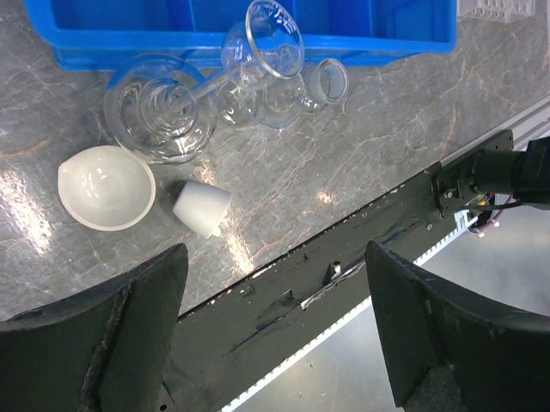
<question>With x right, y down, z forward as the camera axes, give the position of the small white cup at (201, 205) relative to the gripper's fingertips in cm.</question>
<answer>[-6.2, -2.0, 12.5]</answer>
